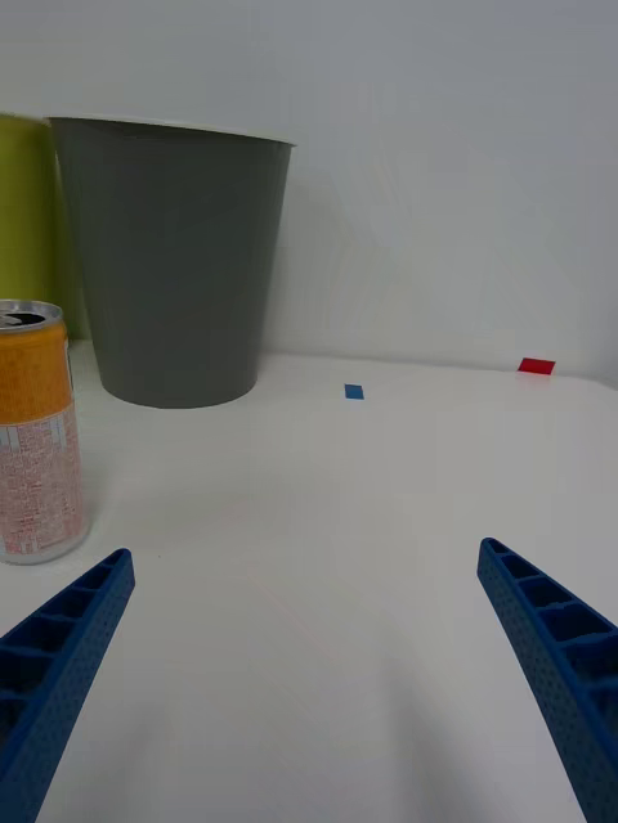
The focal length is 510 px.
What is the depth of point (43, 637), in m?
0.116
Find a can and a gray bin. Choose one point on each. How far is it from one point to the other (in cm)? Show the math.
Can: pixel (35, 432), depth ≈ 24.0 cm
Gray bin: pixel (177, 256), depth ≈ 39.4 cm
Gap in the image plane ≈ 13.6 cm
Depth gap = 39.4 − 24.0 = 15.4 cm
Distance = √(gap in the image plane² + depth gap²) = √(13.6² + 15.4²) = 20.5 cm
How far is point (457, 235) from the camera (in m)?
0.571
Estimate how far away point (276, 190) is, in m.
0.423
